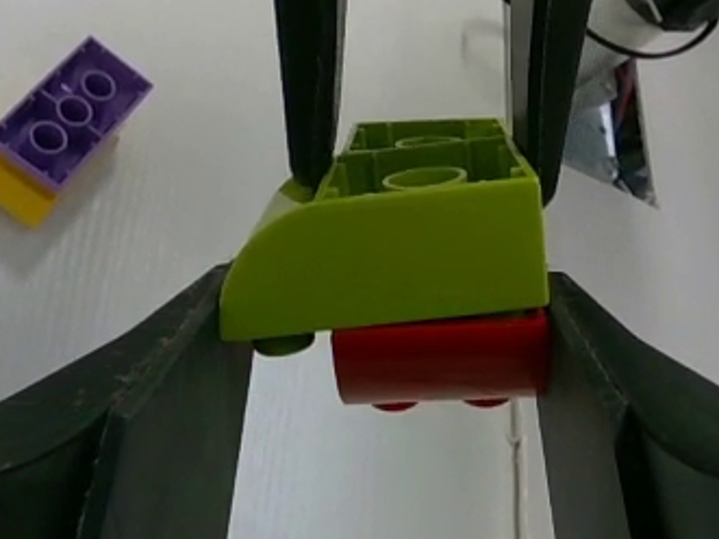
Along the camera's viewing axis, the point at (68, 96) is 12.9 inches out.
The estimated depth of the point at (683, 140) from the camera is 24.7 inches.
Seen from the camera, the point at (224, 144) lies at a depth of 16.1 inches.
The distance separating the point at (320, 103) and the point at (268, 524) is roughly 10.3 inches.
From where the picture was taken, the point at (320, 103) is about 5.1 inches away.
